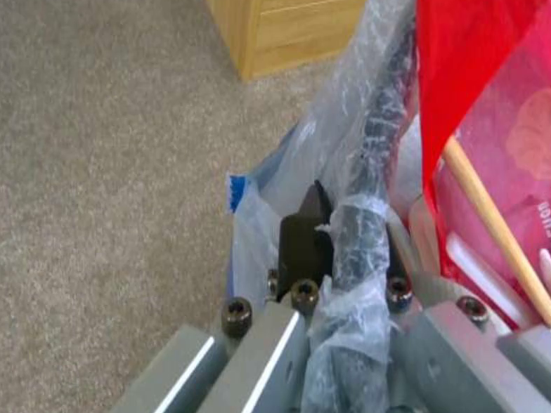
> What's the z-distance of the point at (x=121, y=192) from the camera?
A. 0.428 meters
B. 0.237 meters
A.
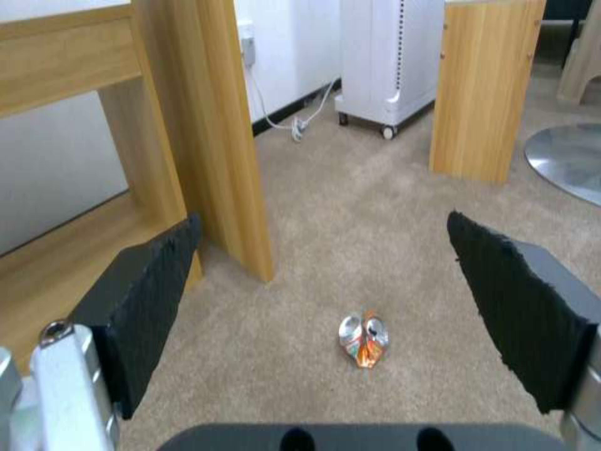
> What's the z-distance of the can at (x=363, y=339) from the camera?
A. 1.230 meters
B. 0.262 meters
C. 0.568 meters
C.
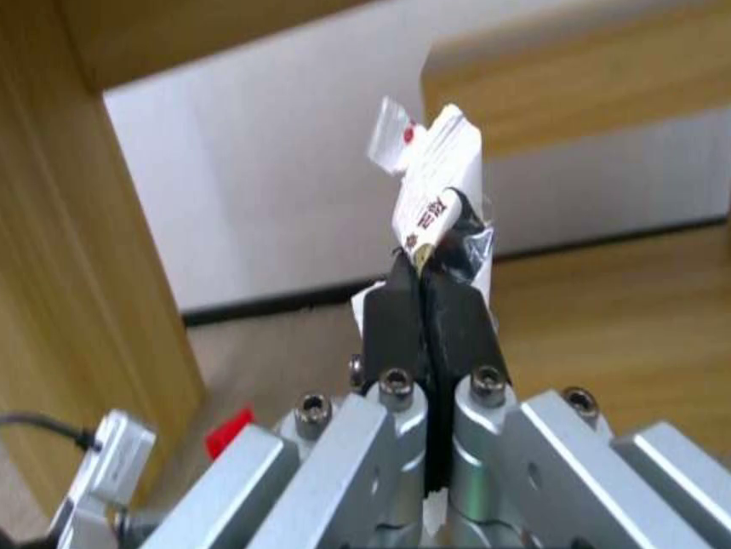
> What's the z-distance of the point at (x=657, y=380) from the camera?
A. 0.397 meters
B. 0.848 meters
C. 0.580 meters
C.
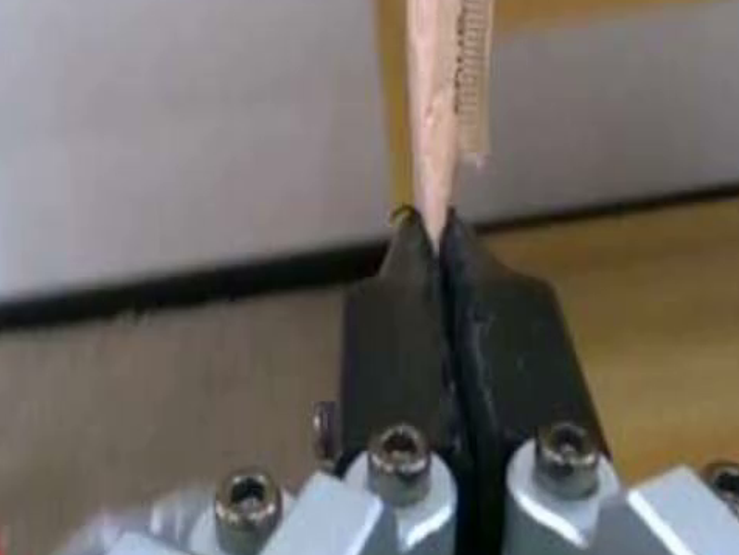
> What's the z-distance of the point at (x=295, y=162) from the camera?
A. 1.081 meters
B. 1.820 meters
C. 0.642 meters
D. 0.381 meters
A.
